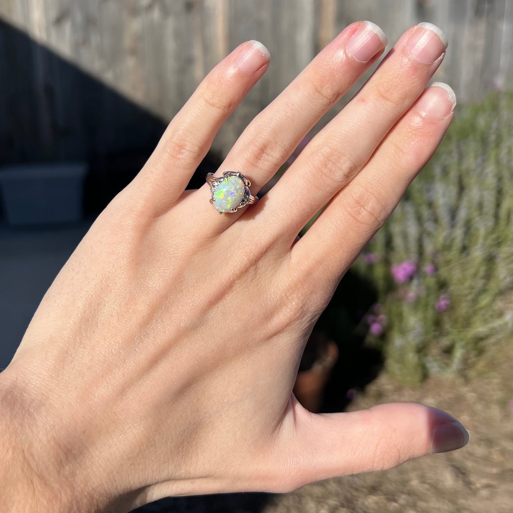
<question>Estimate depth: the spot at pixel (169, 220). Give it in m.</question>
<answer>0.288 meters or so.</answer>
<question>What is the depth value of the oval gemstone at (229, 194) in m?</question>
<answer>The oval gemstone at (229, 194) sits about 0.274 meters away.</answer>
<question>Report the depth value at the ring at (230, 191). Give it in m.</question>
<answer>0.274 meters, roughly.</answer>
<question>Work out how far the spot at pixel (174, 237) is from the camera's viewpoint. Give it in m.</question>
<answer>Roughly 0.285 meters from the viewpoint.</answer>
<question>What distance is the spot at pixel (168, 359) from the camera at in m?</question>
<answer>That's 0.279 meters.</answer>
